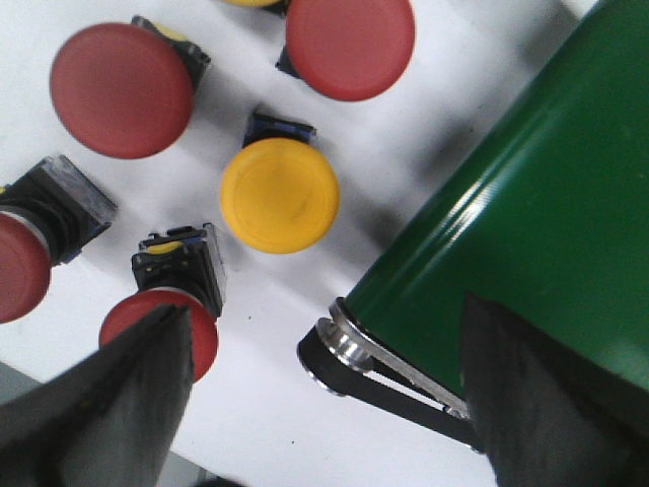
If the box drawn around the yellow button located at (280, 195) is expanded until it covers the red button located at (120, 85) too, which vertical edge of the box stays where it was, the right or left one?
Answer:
right
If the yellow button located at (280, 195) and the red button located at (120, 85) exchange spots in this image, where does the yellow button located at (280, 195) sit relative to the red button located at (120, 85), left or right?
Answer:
left
